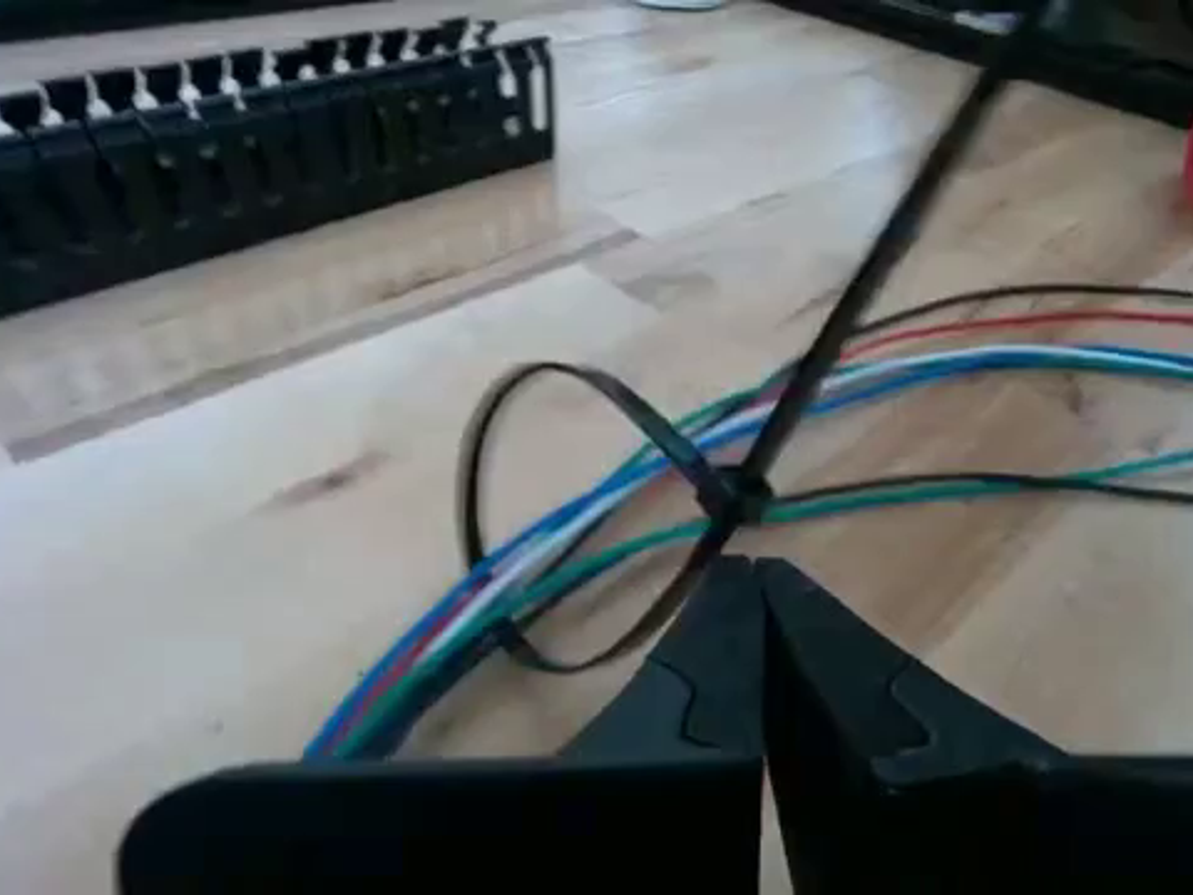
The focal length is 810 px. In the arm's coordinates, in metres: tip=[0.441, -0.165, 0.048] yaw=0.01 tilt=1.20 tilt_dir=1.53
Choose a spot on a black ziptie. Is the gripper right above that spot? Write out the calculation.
Black ziptie: pixel (538, 426)
Where the gripper would land: (711, 782)
Gap right in the image ≈ -0.044 m
Gap up in the image ≈ 0.096 m
Image right, in the arm's axes = (cos(yaw), sin(yaw)) = (cos(0.01), sin(0.01)) = (1.000, 0.010)
Image up, in the arm's axes = (-sin(yaw), cos(yaw)) = (-0.010, 1.000)
Move = gap right × image right + gap up × image up = -0.044 × (1.000, 0.010) + 0.096 × (-0.010, 1.000) = (-0.045, 0.096) m
Target = tip + move = (0.441, -0.165) + (-0.045, 0.096) = (0.396, -0.069) m
Distance to move = √((-0.045)² + 0.096²) = 0.106 m
Lined up (within 0.02 m)? 0.106 ≥ 0.02, so no
